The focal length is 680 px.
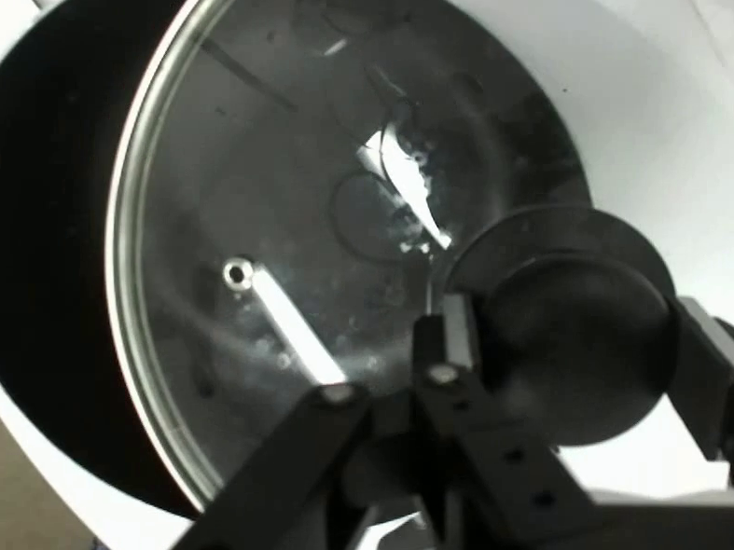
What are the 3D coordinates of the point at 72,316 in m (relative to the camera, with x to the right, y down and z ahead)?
(-0.141, 0.020, 0.349)

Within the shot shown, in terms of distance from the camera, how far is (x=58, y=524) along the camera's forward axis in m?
1.49

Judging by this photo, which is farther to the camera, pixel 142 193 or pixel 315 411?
pixel 142 193

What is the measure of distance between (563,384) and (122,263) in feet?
0.43

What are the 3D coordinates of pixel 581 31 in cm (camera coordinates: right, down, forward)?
(10.1, -11.5, 31.1)

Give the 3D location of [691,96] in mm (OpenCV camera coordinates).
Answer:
(159, -88, 319)

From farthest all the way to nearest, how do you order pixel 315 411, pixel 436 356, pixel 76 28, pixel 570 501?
1. pixel 76 28
2. pixel 436 356
3. pixel 315 411
4. pixel 570 501

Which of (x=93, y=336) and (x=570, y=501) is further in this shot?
(x=93, y=336)

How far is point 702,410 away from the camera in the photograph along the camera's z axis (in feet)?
0.45

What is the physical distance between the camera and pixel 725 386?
0.416 feet

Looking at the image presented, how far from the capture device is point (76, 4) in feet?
0.76

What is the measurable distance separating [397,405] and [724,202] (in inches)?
11.41

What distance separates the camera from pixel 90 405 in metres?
0.35

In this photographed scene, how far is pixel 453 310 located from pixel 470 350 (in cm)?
2.0

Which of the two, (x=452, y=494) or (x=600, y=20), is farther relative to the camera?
(x=600, y=20)

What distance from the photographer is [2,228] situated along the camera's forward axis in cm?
30.8

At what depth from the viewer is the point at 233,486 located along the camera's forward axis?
3.89 inches

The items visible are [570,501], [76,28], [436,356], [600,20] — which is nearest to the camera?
[570,501]

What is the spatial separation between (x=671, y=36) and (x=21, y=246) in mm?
311

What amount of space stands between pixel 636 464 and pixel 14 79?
397 millimetres

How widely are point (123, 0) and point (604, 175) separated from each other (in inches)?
9.11

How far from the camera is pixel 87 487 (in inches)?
18.90

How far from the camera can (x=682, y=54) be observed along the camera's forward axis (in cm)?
31.1
